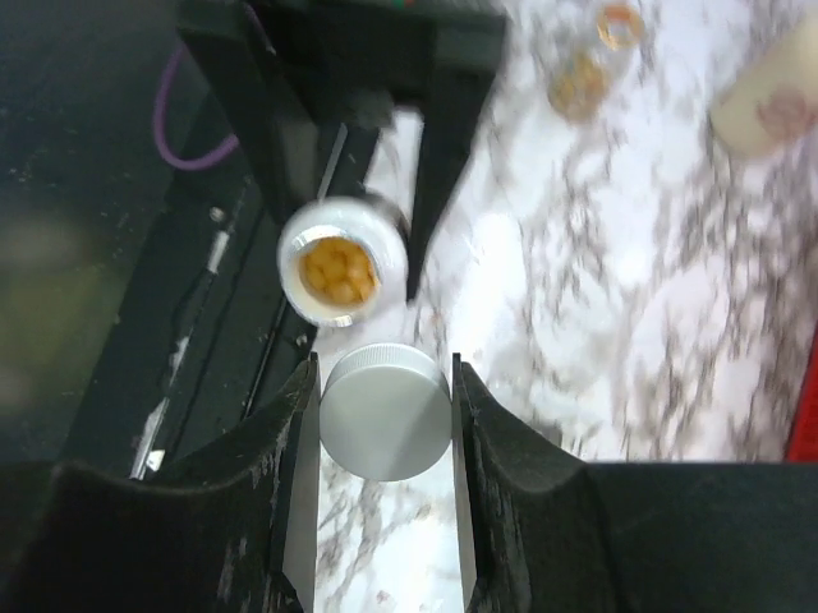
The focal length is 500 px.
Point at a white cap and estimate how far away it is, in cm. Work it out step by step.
Pixel: (385, 402)
Opposite edges: (385, 344), (385, 480)
Span in pixels = 480 - 344 = 136 px
True span: about 4.0 cm
Depth = focal length * true span / span in pixels = 500 * 4.0 / 136 = 14.7 cm
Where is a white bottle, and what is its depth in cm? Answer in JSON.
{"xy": [768, 107], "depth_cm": 41.6}
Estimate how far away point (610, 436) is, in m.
0.415
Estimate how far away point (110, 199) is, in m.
0.426
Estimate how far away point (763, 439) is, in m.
0.422
